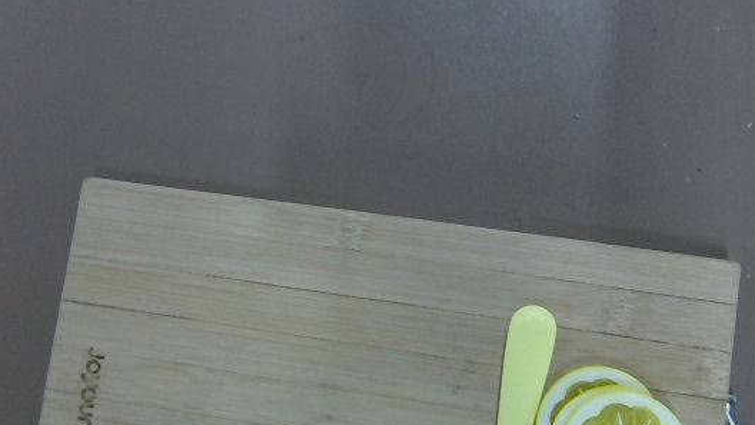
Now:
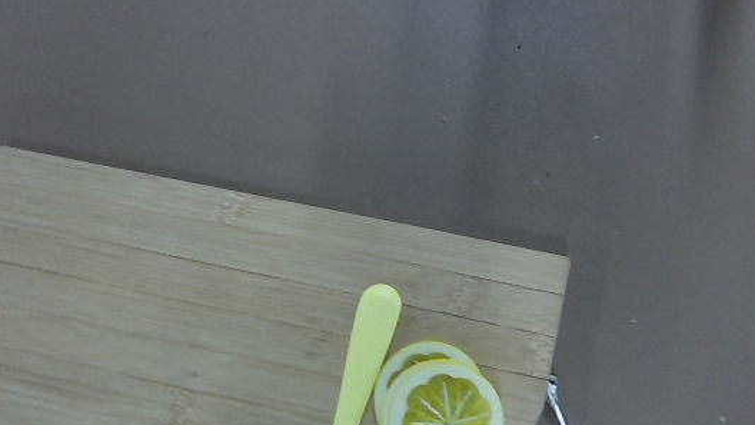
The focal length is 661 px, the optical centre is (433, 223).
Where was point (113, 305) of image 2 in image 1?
[232, 347]
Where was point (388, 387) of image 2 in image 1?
[552, 420]
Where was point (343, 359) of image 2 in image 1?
[495, 391]
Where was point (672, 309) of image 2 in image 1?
out of view
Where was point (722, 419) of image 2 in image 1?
out of view
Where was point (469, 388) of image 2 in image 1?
[648, 417]
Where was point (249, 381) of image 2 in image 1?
[391, 422]
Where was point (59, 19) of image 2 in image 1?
[140, 34]
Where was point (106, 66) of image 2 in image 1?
[197, 83]
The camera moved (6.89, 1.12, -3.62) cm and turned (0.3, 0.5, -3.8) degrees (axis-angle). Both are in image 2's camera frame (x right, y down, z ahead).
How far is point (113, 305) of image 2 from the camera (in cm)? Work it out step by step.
In image 1: (232, 347)
Lens distortion: small
Corrected for the turn = (232, 347) rotated by (-0.3, -0.5, 3.8) degrees = (218, 337)
Parallax in x = 218 - 113 = 105 px
Pixels from centre = 218 - 433 = -215 px
Depth = (focal length * move right - pixels from centre * move ahead) / parallax = (661 * 6.89 - (-215) * (-3.62)) / 105 = (4554.29 - 778.3) / 105 = 3775.99 / 105 = 36.0 cm
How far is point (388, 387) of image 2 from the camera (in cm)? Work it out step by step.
In image 1: (552, 420)
Lens distortion: small
Corrected for the turn = (552, 420) rotated by (-0.3, -0.5, 3.8) degrees = (533, 431)
Parallax in x = 533 - 388 = 145 px
Pixels from centre = 533 - 433 = 100 px
Depth = (focal length * move right - pixels from centre * move ahead) / parallax = (661 * 6.89 - 100 * (-3.62)) / 145 = (4554.29 - (-362)) / 145 = 4916.29 / 145 = 33.9 cm
